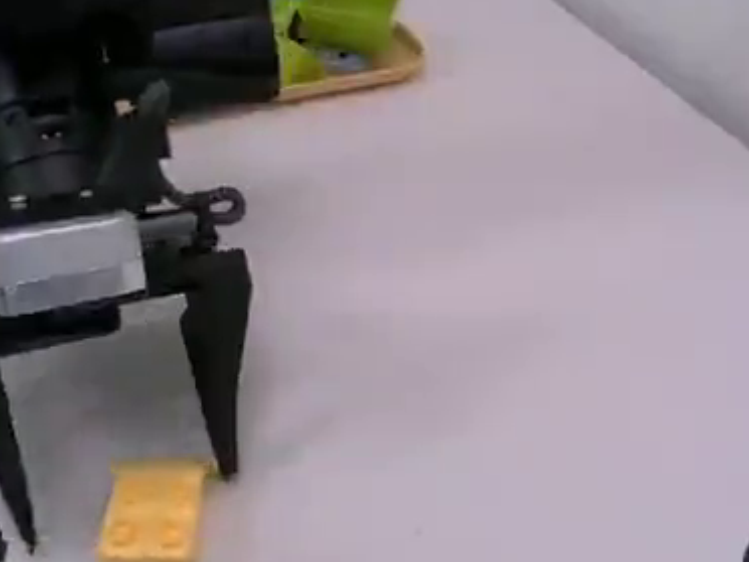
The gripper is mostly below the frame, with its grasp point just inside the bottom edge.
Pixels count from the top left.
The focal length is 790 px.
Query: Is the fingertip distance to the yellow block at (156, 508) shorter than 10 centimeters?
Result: No
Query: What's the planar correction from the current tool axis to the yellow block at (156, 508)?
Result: 8.2 centimeters to the left, then 13.7 centimeters down
